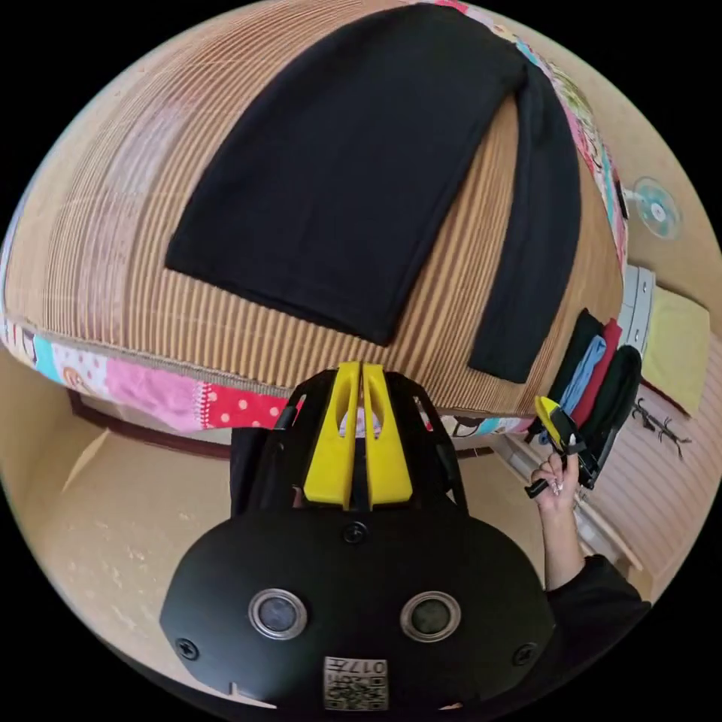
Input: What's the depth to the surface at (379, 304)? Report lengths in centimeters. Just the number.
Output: 19.7
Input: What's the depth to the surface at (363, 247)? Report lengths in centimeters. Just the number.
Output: 17.3
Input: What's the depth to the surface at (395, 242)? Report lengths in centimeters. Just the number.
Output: 17.9
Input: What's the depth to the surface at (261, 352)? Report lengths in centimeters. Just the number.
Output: 19.7
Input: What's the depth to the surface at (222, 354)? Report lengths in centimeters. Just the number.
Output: 18.3
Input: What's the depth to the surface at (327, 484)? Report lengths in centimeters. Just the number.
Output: 6.3
